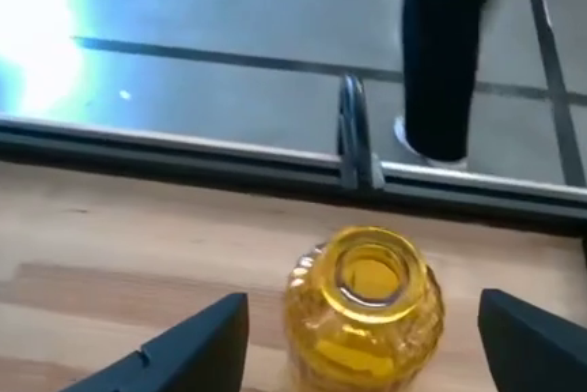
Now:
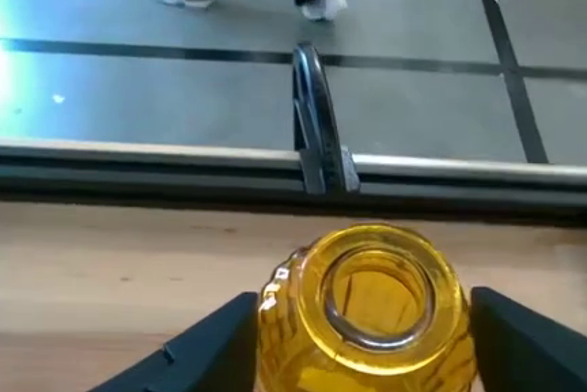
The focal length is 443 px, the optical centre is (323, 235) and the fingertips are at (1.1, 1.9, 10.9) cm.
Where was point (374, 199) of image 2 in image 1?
[396, 197]
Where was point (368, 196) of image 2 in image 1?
[391, 194]
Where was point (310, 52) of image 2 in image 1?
[360, 80]
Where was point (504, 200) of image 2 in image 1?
[503, 208]
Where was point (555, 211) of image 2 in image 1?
[544, 220]
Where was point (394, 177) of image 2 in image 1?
[414, 181]
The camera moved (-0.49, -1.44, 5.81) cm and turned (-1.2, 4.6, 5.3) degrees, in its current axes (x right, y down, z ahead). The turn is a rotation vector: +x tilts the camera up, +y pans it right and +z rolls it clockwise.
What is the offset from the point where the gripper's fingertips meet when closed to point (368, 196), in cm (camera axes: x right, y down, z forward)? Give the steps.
In image 1: (391, 194)
Lens distortion: small
Corrected for the turn = (391, 194) rotated by (1.2, -4.6, -5.3) degrees = (351, 181)
Disparity in x = 351 - 368 = -17 px
Pixels from centre = 351 - 323 = 28 px
Depth = (focal length * move right - pixels from centre * move ahead) / disparity = (443 * (-0.49) - 28 * 5.81) / (-17) = (-217.07 - 162.68) / (-17) = -379.75 / (-17) = 22.3 cm
Right of the camera = (x - centre x) * depth / focal length = (368 - 323) * 22.3 / 443 = 2.3 cm
Down from the camera = (y - centre y) * depth / focal length = (196 - 235) * 22.3 / 443 = -2.0 cm
Offset = (right, down, depth) - fingertips = (2.3, -2.0, 22.3) - (1.1, 1.9, 10.9) = (1.2, -3.9, 11.4) cm
Between the fingers? no
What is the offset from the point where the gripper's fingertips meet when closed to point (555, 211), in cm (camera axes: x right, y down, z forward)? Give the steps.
In image 1: (544, 220)
Lens distortion: small
Corrected for the turn = (544, 220) rotated by (1.2, -4.6, -5.3) degrees = (499, 193)
Disparity in x = 499 - 555 = -56 px
Pixels from centre = 499 - 323 = 176 px
Depth = (focal length * move right - pixels from centre * move ahead) / disparity = (443 * (-0.49) - 176 * 5.81) / (-56) = (-217.07 - 1022.56) / (-56) = -1239.63 / (-56) = 22.1 cm
Right of the camera = (x - centre x) * depth / focal length = (555 - 323) * 22.1 / 443 = 11.6 cm
Down from the camera = (y - centre y) * depth / focal length = (211 - 235) * 22.1 / 443 = -1.2 cm
Offset = (right, down, depth) - fingertips = (11.6, -1.2, 22.1) - (1.1, 1.9, 10.9) = (10.5, -3.1, 11.2) cm
Between the fingers? no
